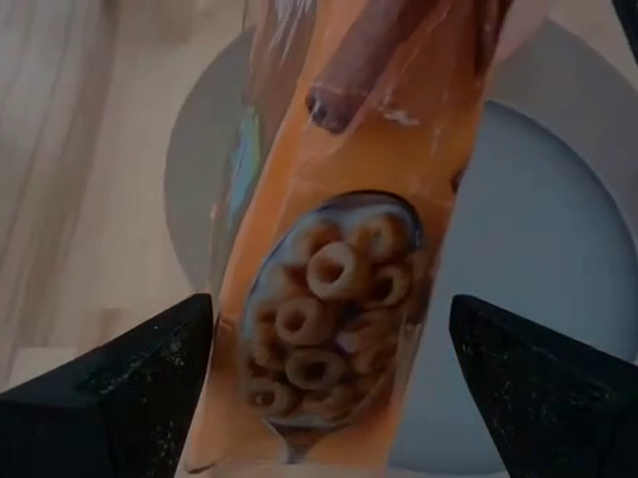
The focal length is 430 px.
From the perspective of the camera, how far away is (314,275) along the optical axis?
9.4cm

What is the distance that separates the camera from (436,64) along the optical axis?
0.084 m

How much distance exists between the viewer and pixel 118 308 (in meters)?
0.283

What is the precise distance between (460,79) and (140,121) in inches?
12.61

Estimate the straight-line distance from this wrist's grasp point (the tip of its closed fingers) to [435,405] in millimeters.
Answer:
173

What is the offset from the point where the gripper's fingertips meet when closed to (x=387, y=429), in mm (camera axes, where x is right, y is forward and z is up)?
(13, 5, -31)

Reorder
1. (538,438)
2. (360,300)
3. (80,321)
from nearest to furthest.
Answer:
(538,438) < (360,300) < (80,321)

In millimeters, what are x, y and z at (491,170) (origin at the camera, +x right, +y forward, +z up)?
(124, 317, 50)

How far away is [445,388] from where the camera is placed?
0.257 m

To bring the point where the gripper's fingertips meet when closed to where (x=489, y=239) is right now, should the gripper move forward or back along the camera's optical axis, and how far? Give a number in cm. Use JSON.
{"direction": "forward", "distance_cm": 18.8}

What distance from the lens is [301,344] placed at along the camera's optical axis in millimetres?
99

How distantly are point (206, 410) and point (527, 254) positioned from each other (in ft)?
0.831

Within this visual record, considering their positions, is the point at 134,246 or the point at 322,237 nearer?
the point at 322,237

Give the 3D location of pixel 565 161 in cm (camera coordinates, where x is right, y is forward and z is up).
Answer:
(17.6, 31.5, 5.6)

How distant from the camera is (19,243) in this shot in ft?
0.989

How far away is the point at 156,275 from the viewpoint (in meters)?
0.293

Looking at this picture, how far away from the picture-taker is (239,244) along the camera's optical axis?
0.317 feet

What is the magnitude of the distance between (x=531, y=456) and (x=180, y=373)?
6.7cm

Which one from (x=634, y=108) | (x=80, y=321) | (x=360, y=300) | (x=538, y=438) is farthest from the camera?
(x=634, y=108)

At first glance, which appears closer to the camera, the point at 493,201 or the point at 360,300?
the point at 360,300

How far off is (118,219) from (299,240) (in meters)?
0.262

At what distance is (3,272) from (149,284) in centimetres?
10.7

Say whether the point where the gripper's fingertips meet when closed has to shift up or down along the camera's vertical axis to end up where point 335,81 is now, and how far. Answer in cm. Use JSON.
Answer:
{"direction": "up", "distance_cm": 5.1}

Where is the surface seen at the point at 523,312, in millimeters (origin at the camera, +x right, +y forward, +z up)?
(129, 277, -47)

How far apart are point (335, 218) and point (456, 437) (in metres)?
0.205

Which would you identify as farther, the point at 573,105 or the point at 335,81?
the point at 573,105

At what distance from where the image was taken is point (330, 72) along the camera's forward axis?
8.3 cm
